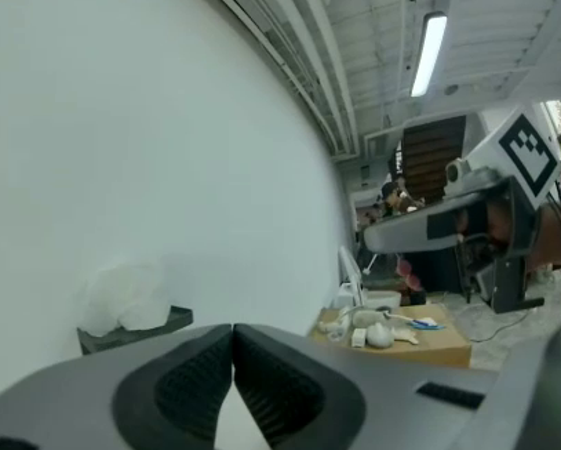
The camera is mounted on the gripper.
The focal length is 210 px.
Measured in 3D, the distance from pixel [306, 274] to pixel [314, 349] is 111.4 centimeters.
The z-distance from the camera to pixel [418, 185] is 384.3 centimeters.
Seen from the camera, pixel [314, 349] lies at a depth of 8.0 centimeters.
